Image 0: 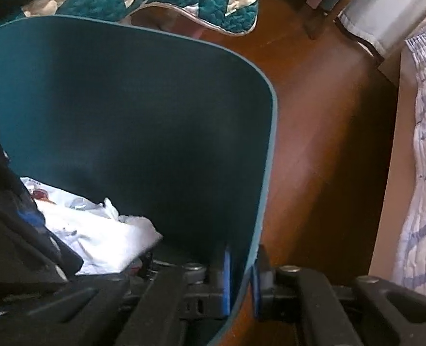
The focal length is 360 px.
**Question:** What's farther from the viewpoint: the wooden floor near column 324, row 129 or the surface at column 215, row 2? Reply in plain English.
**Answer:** Of the wooden floor near column 324, row 129 and the surface at column 215, row 2, the one sitting further away is the wooden floor near column 324, row 129.

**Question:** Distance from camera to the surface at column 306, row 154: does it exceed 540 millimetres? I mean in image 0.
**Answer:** yes

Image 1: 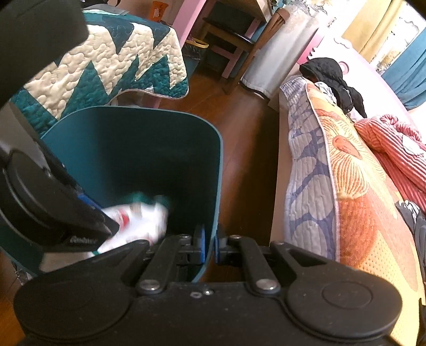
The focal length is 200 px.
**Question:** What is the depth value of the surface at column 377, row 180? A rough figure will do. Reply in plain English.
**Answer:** The surface at column 377, row 180 sits 272 millimetres from the camera.

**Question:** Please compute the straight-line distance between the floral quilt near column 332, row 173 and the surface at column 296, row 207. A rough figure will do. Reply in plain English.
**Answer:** The actual distance between the floral quilt near column 332, row 173 and the surface at column 296, row 207 is close to 83 millimetres.

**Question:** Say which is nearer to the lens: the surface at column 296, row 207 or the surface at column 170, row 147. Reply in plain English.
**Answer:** Comparing the surface at column 296, row 207 and the surface at column 170, row 147, the smaller distance from the camera belongs to the surface at column 170, row 147.

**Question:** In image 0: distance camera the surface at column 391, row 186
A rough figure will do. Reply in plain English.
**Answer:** Seen from the camera, the surface at column 391, row 186 lies at a depth of 553 millimetres.

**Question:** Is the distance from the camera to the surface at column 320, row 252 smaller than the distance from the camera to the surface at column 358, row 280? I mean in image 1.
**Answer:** no

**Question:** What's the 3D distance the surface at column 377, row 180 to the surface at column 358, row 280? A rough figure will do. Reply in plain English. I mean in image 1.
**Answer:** From the surface at column 377, row 180 to the surface at column 358, row 280 it is 346 millimetres.

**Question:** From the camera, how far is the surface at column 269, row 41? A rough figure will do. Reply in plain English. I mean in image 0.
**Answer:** Measured from the camera, the surface at column 269, row 41 is 1087 millimetres away.

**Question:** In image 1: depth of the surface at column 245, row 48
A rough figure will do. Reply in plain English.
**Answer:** The surface at column 245, row 48 sits 1061 millimetres from the camera.

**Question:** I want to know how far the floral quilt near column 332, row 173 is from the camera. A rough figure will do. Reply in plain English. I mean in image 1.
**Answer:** The camera sees the floral quilt near column 332, row 173 at a depth of 268 millimetres.

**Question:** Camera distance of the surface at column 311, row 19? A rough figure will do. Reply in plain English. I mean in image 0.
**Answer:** The camera is separated from the surface at column 311, row 19 by 1420 millimetres.

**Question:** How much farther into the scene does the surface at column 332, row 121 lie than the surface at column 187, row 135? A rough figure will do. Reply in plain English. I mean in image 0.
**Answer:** The surface at column 332, row 121 sits deeper in the scene than the surface at column 187, row 135, by 728 millimetres.

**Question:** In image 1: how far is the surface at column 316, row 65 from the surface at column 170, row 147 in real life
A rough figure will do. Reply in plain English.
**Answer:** As the crow flies, the surface at column 170, row 147 to the surface at column 316, row 65 is 1268 millimetres.

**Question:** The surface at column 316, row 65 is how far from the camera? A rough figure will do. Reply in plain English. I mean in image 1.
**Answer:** In camera coordinates, the surface at column 316, row 65 has a depth of 983 millimetres.

